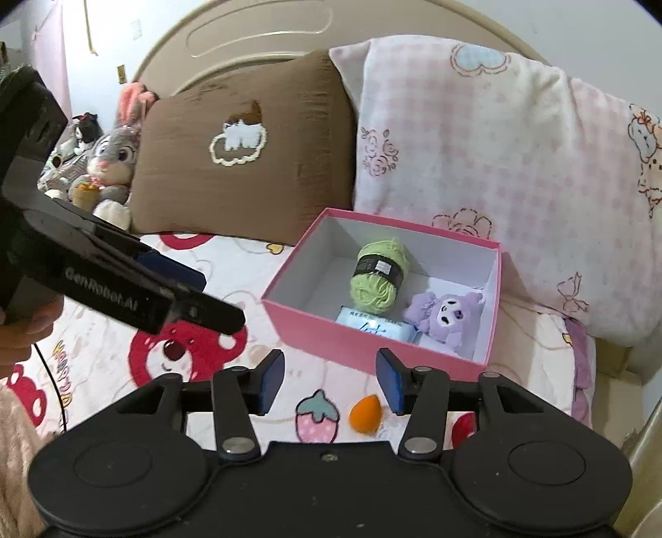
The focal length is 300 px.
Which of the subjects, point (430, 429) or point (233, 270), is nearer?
point (430, 429)

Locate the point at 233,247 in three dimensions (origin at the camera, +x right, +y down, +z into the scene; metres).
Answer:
(-0.178, -0.072, 0.556)

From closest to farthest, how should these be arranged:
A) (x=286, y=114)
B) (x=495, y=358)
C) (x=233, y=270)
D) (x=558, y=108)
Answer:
1. (x=558, y=108)
2. (x=495, y=358)
3. (x=286, y=114)
4. (x=233, y=270)

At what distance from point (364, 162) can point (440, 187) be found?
111 mm

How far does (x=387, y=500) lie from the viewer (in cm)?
4.3

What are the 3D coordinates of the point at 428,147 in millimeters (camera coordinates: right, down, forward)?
(121, -169, 339)

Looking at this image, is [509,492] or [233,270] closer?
[509,492]

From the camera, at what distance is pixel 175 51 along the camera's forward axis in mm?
485

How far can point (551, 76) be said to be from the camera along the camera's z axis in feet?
0.70

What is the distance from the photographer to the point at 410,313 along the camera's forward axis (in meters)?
0.39

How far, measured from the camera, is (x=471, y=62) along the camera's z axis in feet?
0.83

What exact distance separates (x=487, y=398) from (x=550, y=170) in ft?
1.10

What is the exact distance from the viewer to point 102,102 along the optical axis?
2.811 feet

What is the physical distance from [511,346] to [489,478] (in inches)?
14.69

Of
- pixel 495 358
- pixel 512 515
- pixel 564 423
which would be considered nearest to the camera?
pixel 512 515

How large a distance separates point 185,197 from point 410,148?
1.422 feet

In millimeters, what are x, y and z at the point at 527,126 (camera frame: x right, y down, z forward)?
(223, -179, 260)

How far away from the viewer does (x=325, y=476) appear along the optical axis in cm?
5.0

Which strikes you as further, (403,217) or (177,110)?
(177,110)

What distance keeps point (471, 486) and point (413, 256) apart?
1.341 feet

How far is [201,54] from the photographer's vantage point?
472mm

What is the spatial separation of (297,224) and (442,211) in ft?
0.75

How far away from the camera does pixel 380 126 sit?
35.3cm
